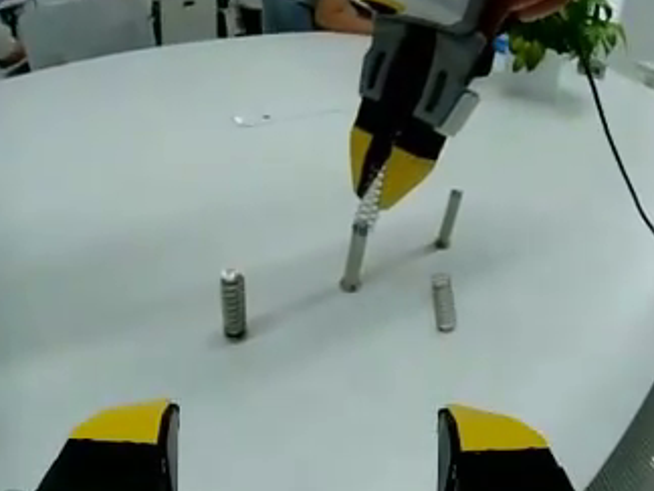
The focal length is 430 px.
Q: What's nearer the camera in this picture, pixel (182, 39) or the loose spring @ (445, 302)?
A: loose spring @ (445, 302)
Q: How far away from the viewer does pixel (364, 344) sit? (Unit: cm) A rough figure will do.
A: 30
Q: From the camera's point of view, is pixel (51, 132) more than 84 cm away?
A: No.
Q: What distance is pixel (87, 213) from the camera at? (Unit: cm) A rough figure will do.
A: 39
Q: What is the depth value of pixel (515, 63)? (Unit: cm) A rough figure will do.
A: 80
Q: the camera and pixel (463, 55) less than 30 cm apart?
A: Yes.
